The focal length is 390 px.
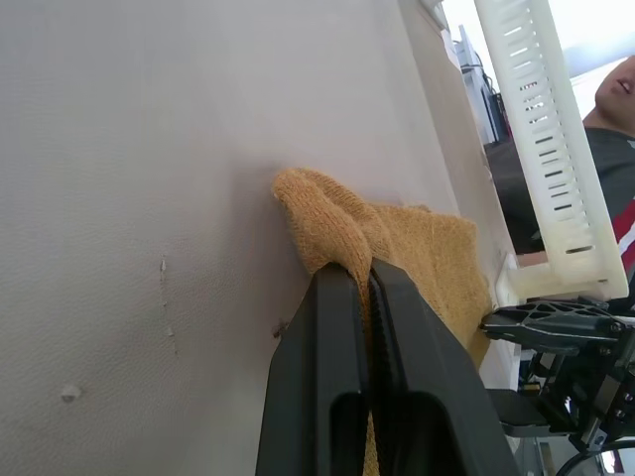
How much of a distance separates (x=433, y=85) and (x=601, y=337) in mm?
254

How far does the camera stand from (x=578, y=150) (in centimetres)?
29.4

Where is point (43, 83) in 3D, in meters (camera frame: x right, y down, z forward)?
(-0.047, -0.027, 0.067)

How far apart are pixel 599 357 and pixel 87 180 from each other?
0.243m

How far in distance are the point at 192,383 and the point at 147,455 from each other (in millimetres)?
15

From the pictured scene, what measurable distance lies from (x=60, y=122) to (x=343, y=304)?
61 mm

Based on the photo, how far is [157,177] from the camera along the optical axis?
82mm

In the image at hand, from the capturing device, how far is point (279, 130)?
0.403ft

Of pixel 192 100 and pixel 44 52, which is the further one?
pixel 192 100

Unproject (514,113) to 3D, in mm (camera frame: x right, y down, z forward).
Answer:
(164, -105, 320)

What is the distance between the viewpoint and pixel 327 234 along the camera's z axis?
0.095 meters

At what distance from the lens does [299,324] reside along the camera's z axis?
7.5 centimetres

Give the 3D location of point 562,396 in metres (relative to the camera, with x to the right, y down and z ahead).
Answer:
(0.137, 0.087, 0.215)

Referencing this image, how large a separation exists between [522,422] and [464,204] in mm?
190

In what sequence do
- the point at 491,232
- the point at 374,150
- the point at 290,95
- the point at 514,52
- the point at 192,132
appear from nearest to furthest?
the point at 192,132
the point at 290,95
the point at 374,150
the point at 514,52
the point at 491,232

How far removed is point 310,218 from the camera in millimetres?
100

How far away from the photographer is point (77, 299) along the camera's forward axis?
64 mm

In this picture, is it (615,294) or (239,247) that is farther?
(615,294)

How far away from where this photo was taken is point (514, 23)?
0.992ft

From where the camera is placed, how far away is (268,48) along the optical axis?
13.0 cm

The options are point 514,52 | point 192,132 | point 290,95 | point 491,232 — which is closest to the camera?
point 192,132

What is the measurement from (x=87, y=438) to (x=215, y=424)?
0.99 inches

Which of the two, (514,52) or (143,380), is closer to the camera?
(143,380)
